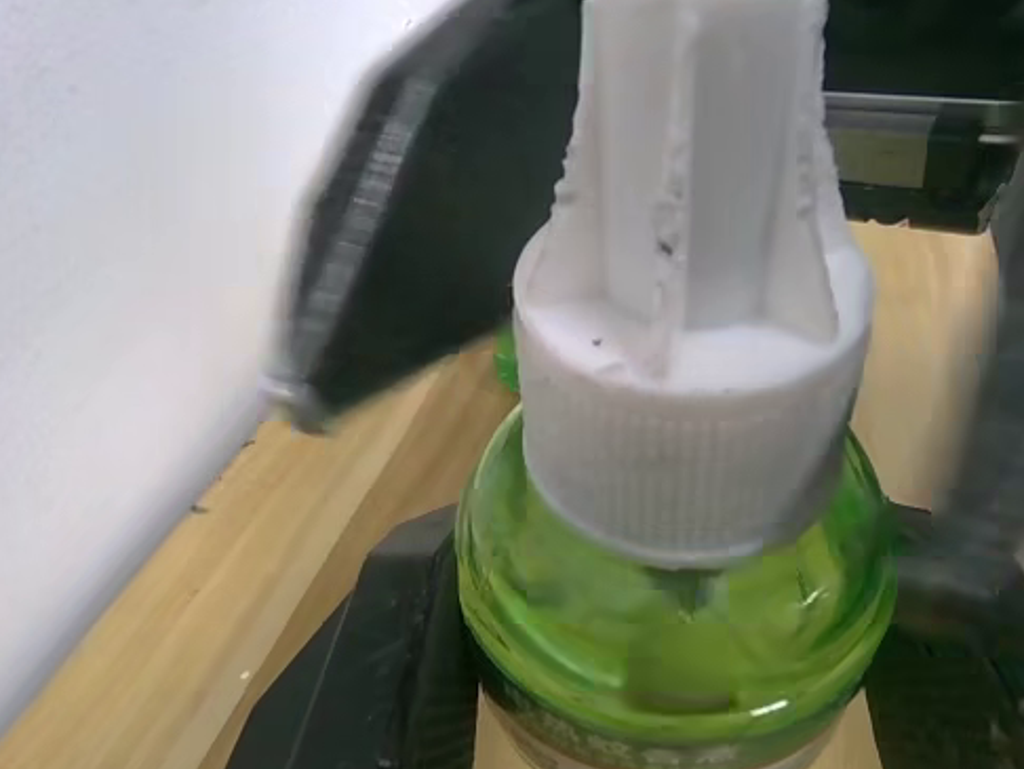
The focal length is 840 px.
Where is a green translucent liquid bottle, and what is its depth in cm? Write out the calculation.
Position in the image: (671, 696)
Opposite edges: (461, 606), (879, 640)
Apparent size = √((879 - 461)² + (640 - 606)²) = 419 px
Actual size ≈ 3.5 cm
Distance = focal length × actual size / apparent size = 840 × 3.5 / 419 = 7.0 cm
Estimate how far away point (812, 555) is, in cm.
6.6
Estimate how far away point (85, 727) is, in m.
0.22
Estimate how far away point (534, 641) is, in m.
0.07
